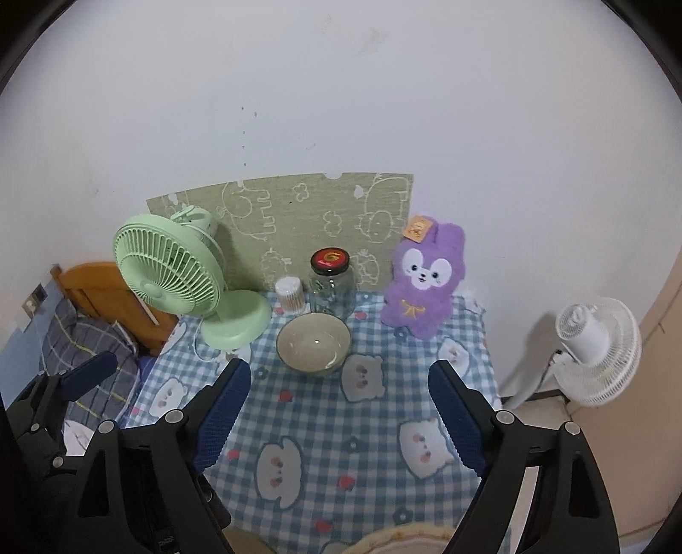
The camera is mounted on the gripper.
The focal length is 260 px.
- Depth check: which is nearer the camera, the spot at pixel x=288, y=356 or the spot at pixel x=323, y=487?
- That's the spot at pixel x=323, y=487.
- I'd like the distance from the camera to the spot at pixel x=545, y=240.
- Somewhere near 440mm.
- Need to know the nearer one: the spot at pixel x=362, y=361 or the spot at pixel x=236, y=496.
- The closer one is the spot at pixel x=236, y=496.
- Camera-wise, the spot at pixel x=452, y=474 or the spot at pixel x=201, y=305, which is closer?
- That's the spot at pixel x=452, y=474.
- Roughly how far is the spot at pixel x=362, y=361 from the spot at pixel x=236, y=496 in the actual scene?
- 327mm
